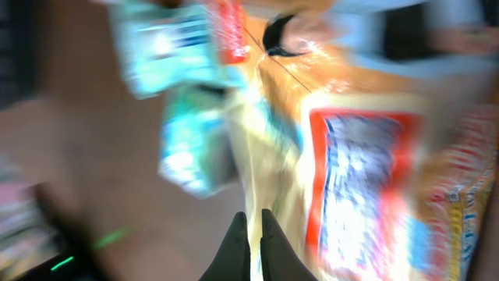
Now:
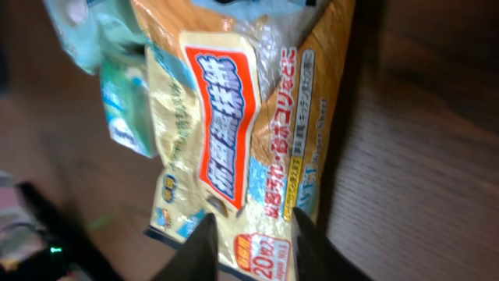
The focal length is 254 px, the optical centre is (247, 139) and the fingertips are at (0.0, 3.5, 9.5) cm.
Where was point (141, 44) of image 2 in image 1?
[220, 87]
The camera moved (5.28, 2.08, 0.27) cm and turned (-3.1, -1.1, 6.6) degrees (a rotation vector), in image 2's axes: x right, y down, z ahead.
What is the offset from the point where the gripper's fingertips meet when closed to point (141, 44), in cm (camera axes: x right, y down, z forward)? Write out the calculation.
In image 1: (220, 87)
Lens distortion: small
Corrected for the turn = (220, 87) rotated by (3.1, 1.1, -6.6) degrees = (218, 76)
Disparity in x = 218 - 141 = 77 px
Pixels from centre = 218 - 247 = -29 px
Depth = (focal length * move right - pixels from centre * move ahead) / disparity = (254 * 5.28 - (-29) * 0.27) / 77 = (1341.12 - (-7.83)) / 77 = 1348.95 / 77 = 17.5 cm
Right of the camera = (x - centre x) * depth / focal length = (141 - 247) * 17.5 / 254 = -7.3 cm
Down from the camera = (y - centre y) * depth / focal length = (44 - 139) * 17.5 / 254 = -6.5 cm
Offset = (right, down, depth) - fingertips = (-7.3, -6.5, 17.5) - (0.0, 3.5, 9.5) = (-7.3, -10.0, 8.0) cm
Between the fingers? no
